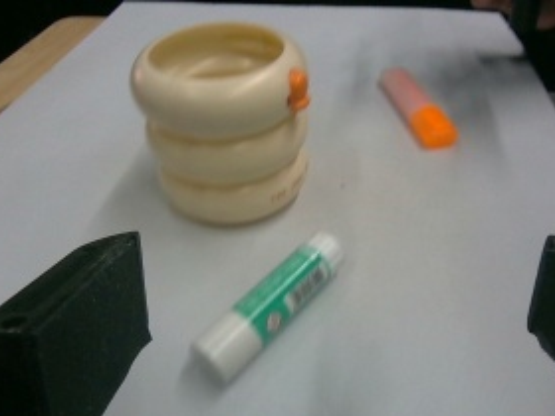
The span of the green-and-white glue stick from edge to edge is 24 millimeters.
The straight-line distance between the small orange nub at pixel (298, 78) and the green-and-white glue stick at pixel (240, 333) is 139 millimeters.
